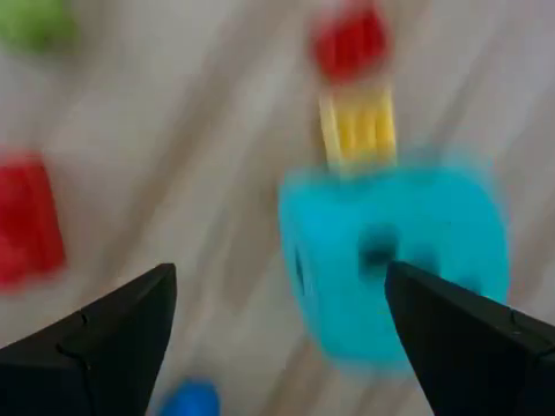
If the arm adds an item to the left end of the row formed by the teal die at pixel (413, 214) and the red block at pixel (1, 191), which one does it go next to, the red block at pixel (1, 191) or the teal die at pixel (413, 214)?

The red block.

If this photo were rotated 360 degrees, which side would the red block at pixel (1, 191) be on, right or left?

Left.

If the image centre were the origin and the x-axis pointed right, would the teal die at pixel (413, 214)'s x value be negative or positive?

Positive.

